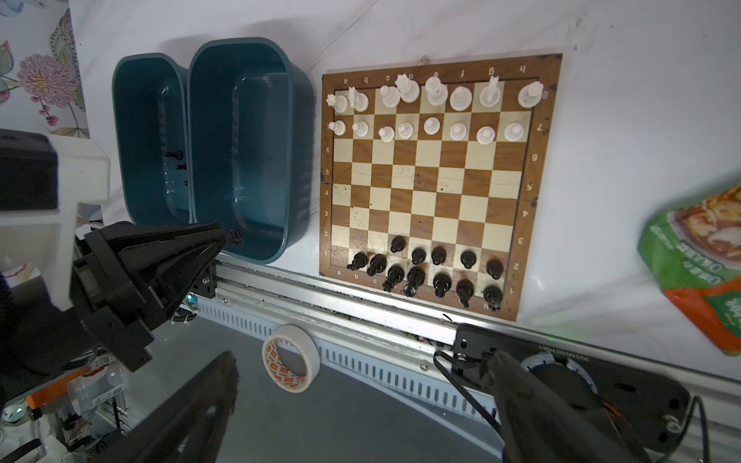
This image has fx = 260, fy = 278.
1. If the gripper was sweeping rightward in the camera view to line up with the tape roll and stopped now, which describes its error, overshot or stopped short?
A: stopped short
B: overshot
B
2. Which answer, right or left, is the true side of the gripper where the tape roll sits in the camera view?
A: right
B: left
B
